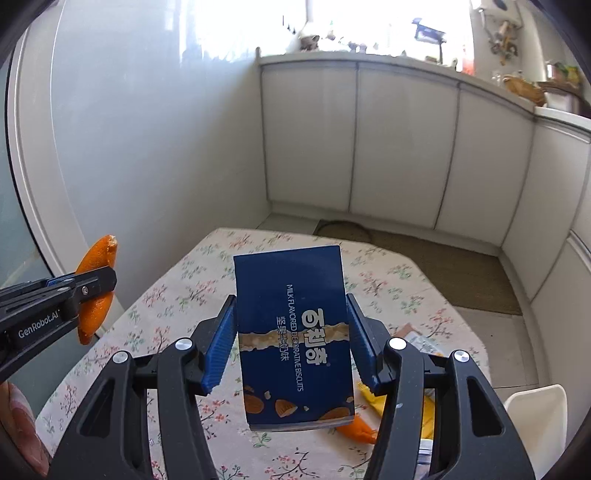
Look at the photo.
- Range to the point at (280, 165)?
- 988 millimeters
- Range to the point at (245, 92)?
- 725 millimeters
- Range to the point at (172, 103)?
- 457 millimeters
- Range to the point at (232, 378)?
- 249 millimeters
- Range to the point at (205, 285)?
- 382 millimeters
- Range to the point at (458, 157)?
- 660 millimeters
